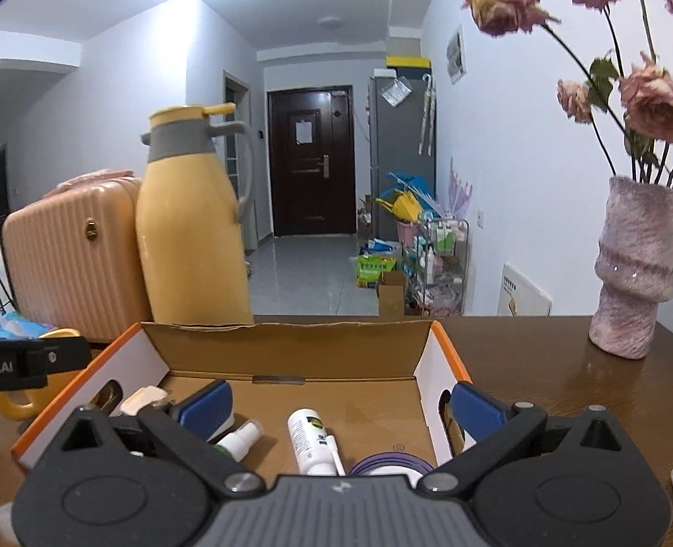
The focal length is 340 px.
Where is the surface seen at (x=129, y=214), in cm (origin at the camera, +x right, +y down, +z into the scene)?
(-26.9, -8.3, 37.6)

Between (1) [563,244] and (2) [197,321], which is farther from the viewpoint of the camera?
(1) [563,244]

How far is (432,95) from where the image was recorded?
8.265 ft

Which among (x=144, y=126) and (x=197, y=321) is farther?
(x=144, y=126)

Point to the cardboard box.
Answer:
(293,353)

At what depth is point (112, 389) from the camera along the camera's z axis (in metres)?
0.260

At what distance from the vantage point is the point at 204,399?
0.103 m

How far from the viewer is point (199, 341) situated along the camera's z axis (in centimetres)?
34.2

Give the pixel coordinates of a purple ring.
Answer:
(390, 460)

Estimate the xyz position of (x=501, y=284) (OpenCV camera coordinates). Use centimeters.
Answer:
(70.8, 3.7, 132.8)

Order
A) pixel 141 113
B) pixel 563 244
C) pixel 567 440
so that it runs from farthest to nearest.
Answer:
pixel 141 113 > pixel 563 244 > pixel 567 440

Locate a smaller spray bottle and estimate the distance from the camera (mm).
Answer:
(240, 437), 235 mm

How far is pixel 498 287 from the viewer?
55.81 inches

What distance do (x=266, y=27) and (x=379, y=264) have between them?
3.055 m

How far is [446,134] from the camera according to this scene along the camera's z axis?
230.2 cm

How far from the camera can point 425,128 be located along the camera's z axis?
2644mm

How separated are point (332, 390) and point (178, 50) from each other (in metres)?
2.968

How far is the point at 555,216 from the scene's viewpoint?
0.910 m

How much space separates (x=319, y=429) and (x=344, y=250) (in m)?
3.777

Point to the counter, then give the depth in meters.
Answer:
[546,366], 0.345 meters

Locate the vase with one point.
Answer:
(636, 266)

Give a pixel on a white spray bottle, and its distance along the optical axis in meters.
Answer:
(309, 439), 0.230 meters

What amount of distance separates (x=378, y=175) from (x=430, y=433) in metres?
2.758
